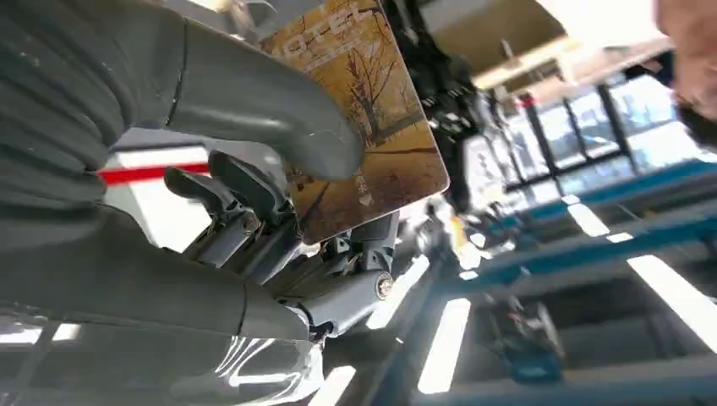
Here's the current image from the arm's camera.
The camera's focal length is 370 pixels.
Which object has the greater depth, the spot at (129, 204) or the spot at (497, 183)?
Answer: Farther: the spot at (129, 204)
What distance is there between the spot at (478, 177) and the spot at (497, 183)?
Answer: The distance is about 0.12 m.
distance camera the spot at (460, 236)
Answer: Maybe 1.97 m.
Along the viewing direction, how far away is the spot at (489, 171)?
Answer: It's 1.90 m away.
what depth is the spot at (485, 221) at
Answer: Roughly 2.00 m.
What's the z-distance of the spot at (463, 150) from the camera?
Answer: Roughly 1.86 m.
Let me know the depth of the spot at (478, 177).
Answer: Depth: 1.87 m.
